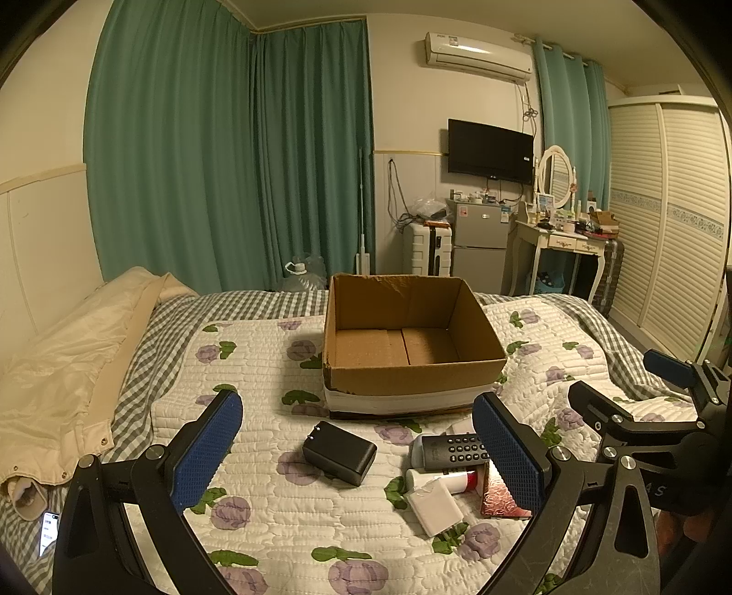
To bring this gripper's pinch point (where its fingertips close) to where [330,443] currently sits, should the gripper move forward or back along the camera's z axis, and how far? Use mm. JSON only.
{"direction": "forward", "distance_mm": 121}

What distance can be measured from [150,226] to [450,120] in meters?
1.995

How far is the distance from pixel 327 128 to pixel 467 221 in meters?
1.246

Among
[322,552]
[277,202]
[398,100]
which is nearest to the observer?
[322,552]

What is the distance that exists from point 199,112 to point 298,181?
1.035 meters

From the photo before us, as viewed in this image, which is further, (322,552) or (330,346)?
(330,346)

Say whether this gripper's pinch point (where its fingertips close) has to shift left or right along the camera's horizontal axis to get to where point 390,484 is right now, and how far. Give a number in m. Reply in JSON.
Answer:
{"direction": "right", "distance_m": 0.038}

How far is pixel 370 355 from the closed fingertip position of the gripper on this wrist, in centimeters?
31.1

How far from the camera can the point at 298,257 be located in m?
2.196

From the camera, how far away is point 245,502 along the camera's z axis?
218 millimetres

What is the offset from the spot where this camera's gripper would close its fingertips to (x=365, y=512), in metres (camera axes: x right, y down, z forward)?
(0.011, 0.157, 0.091)

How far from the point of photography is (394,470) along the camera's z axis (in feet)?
0.890

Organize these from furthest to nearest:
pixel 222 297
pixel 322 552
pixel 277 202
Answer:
pixel 277 202 > pixel 222 297 > pixel 322 552

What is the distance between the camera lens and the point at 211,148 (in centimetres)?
125.0

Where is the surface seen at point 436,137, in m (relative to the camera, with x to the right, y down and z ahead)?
(0.615, -1.312, 1.746)

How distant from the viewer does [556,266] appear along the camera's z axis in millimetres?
1905

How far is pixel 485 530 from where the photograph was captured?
0.188 metres

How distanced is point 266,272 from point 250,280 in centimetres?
34.2

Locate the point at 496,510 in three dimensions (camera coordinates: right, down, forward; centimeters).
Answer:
(14.0, 19.6, 20.2)

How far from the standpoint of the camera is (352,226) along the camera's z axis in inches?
85.11

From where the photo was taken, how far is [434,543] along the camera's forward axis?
0.630ft

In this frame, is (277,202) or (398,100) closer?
(398,100)

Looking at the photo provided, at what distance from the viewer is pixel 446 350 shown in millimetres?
448

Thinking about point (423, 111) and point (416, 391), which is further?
point (423, 111)

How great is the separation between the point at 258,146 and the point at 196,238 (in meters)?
1.068

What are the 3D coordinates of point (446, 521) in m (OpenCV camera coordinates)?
(0.087, 0.197, 0.202)

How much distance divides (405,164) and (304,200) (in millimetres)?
837
